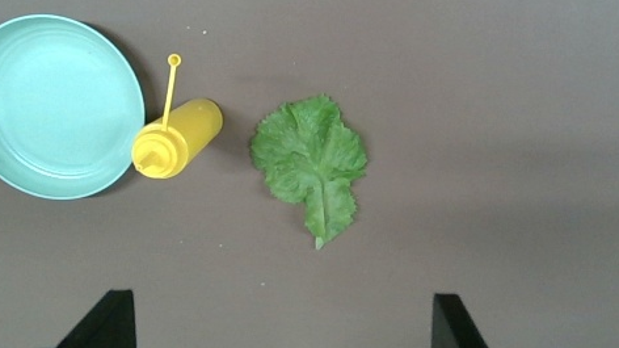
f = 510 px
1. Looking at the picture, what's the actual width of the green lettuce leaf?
Roughly 11.0 centimetres
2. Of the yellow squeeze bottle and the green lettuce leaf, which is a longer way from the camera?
The green lettuce leaf
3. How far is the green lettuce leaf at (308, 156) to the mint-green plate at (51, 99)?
Roughly 28.8 centimetres
